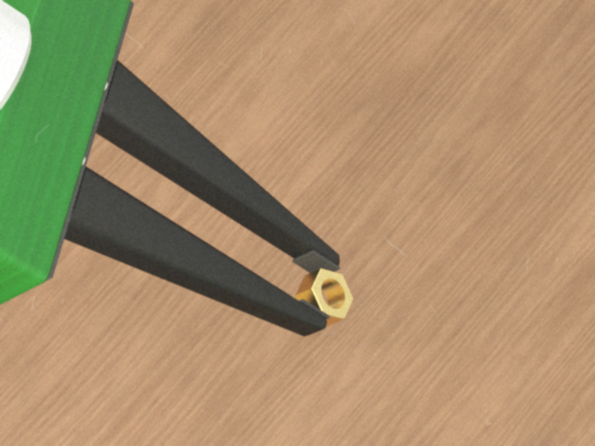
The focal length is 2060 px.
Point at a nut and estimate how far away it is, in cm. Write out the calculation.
Position in the image: (332, 290)
Opposite edges: (306, 275), (347, 311)
Apparent size = sqrt((347 - 306)**2 + (311 - 275)**2) = 55 px
Real size ~ 2.2 cm
Depth = focal length * real size / apparent size = 2060 * 2.2 / 55 = 82.4 cm
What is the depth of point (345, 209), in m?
1.016
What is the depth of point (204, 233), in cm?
101.4
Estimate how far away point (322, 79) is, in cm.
103.8
